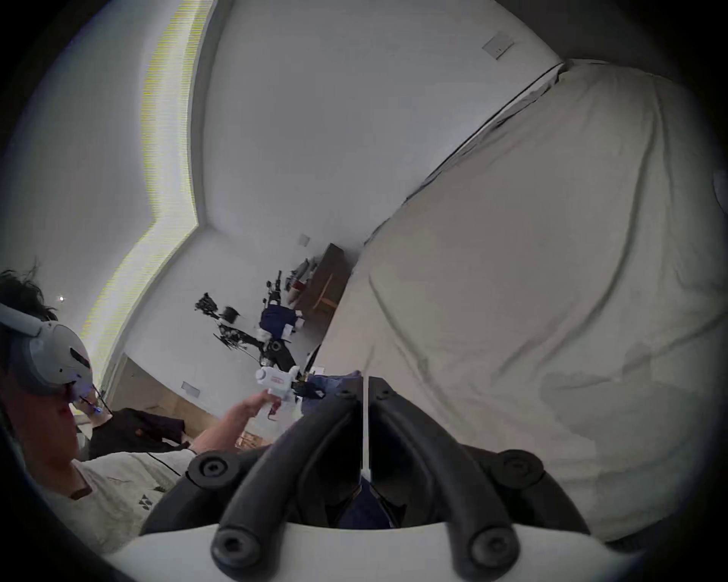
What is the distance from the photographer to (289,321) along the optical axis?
5.233 feet

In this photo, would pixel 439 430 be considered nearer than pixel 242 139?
Yes

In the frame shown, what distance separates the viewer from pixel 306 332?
7.773 ft

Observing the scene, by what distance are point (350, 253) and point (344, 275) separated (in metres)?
0.248

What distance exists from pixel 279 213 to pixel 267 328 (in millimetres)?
1081

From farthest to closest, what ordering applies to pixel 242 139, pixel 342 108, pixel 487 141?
pixel 242 139 → pixel 342 108 → pixel 487 141

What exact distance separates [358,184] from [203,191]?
1852 mm

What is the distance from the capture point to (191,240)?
7.029 feet

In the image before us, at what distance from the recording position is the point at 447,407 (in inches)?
13.16

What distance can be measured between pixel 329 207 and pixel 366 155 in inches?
22.41

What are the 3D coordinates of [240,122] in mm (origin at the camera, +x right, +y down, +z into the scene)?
(-953, -1304, 1141)

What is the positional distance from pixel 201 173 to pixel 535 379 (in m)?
2.737

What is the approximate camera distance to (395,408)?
0.245 feet

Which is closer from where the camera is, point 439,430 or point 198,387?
point 439,430

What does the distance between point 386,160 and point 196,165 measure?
1858mm

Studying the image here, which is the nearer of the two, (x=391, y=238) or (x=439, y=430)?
(x=439, y=430)

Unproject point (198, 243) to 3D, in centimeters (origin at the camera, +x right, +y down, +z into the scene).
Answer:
(-210.4, -62.0, 218.8)

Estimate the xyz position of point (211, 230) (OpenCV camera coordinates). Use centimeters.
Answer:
(-201.6, -81.3, 232.1)

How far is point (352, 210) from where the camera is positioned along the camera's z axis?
1.647 m

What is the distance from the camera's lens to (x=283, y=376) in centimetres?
62.2

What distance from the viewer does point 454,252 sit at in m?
0.584

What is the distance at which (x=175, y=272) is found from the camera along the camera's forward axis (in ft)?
6.346

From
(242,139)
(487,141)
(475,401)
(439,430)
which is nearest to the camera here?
(439,430)
